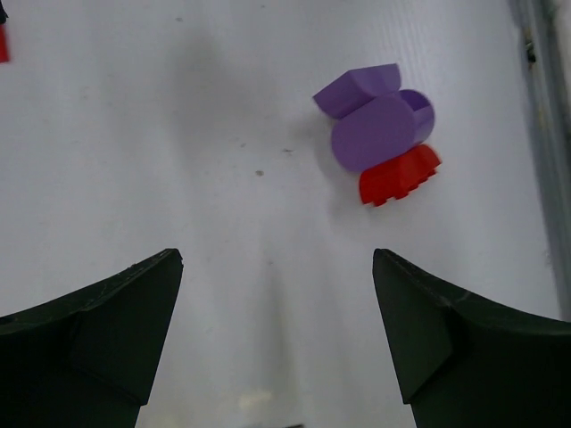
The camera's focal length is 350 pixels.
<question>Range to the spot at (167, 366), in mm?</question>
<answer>Somewhere near 283 millimeters.</answer>
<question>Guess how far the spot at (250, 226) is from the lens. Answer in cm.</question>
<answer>About 27.3 centimeters.</answer>
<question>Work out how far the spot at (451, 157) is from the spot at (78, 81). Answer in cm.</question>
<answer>Close to 29.2 centimeters.</answer>
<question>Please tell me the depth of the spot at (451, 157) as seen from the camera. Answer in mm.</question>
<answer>It's roughly 268 millimeters from the lens.</answer>
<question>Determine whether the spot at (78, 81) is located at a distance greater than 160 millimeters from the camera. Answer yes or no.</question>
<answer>Yes</answer>
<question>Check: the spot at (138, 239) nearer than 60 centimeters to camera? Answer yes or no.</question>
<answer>Yes</answer>
